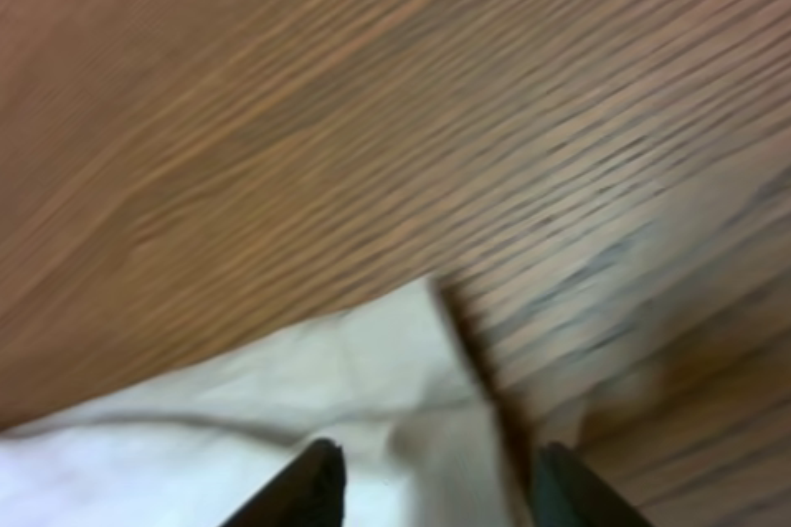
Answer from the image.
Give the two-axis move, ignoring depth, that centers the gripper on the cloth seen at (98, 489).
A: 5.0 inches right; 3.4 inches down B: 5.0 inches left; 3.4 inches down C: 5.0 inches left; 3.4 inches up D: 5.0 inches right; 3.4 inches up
B
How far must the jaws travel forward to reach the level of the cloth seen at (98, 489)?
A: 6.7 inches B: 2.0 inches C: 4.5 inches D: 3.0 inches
D
